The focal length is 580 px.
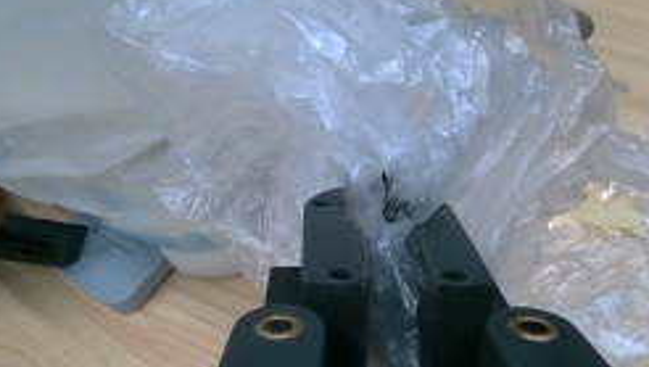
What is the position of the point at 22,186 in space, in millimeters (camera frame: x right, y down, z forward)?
(-118, 1, 224)

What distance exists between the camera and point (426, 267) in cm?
8.3

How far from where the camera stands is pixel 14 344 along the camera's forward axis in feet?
0.917

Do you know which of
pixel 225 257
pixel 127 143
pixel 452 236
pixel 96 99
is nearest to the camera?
pixel 452 236

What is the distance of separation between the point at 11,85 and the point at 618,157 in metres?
0.286

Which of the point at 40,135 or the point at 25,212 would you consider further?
the point at 25,212

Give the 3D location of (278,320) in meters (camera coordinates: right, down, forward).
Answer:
(-0.006, 0.017, 0.072)

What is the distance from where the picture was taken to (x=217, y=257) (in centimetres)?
27.2

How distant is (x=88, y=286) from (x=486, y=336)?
0.848ft

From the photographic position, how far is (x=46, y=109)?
0.170 metres

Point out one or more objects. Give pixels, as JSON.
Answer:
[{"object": "crumpled clear plastic bag", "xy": [349, 72]}]

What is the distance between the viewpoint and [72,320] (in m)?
0.285

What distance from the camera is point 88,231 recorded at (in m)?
0.306

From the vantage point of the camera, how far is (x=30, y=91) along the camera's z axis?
16.5 cm

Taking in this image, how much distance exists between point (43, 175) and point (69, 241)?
0.276 feet

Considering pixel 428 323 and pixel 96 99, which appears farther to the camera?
pixel 96 99

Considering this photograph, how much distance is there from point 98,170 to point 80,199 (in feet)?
0.103

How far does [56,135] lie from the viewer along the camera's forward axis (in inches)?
7.48
